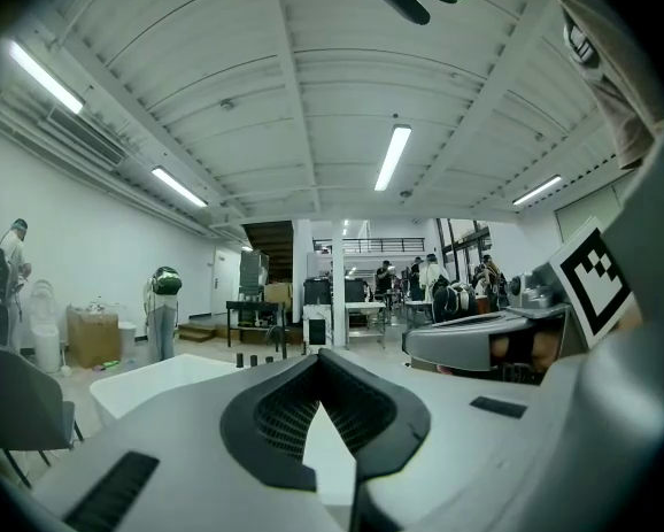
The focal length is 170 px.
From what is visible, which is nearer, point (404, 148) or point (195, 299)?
point (404, 148)

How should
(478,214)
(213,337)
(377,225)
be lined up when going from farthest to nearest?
(377,225), (478,214), (213,337)

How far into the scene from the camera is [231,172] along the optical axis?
2.392 m

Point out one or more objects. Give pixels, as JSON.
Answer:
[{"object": "tub", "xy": [171, 377]}]

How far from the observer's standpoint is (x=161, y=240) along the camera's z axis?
2.771m

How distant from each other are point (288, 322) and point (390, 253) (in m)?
4.477

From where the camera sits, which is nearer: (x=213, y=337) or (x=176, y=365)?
(x=176, y=365)

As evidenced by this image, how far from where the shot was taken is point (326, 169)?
2.576 meters

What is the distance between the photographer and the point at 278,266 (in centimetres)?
523.0

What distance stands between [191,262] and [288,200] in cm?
302.1

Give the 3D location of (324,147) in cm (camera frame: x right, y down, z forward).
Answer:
(-8.8, -162.4, 211.0)

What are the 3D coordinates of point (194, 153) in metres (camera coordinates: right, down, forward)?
(-1.929, -1.616, 1.797)

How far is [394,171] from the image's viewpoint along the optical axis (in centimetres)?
264.4

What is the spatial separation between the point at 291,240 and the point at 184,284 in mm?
2995

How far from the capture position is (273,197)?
3.295 m

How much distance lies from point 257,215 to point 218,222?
111.0 centimetres

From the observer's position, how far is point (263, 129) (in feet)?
5.570

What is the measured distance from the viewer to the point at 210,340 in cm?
304.4
